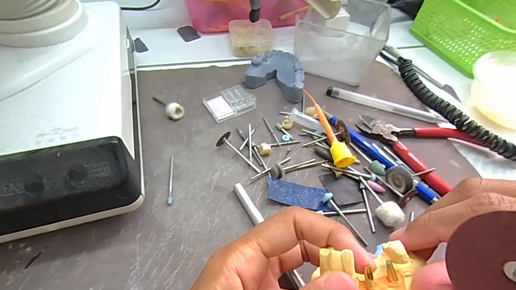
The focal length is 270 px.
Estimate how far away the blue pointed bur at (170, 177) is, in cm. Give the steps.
Opposite edges: (171, 156), (169, 205)
Real size parallel to the image plane: about 4.0 cm
Size in pixels = sqrt((171 - 169)^2 + (205 - 156)^2) = 49 px
Distance = focal length * real size / size in pixels = 270 * 4.0 / 49 = 22.0 cm
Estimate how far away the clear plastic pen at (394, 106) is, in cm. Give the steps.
Opposite edges: (326, 90), (446, 122)
Real size parallel to the image plane: about 13.4 cm
Size in pixels = sqrt((446 - 326)^2 + (122 - 90)^2) = 124 px
Distance = focal length * real size / size in pixels = 270 * 13.4 / 124 = 29.2 cm
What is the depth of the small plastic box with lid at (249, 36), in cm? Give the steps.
Opposite edges: (229, 37), (275, 37)
Real size parallel to the image plane: about 5.9 cm
Size in pixels = 275 - 229 = 46 px
Distance = focal length * real size / size in pixels = 270 * 5.9 / 46 = 34.6 cm
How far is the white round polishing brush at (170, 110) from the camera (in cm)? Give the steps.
Opposite edges: (153, 99), (183, 107)
Real size parallel to the image plane: about 3.1 cm
Size in pixels = sqrt((183 - 153)^2 + (107 - 99)^2) = 31 px
Distance = focal length * real size / size in pixels = 270 * 3.1 / 31 = 27.0 cm
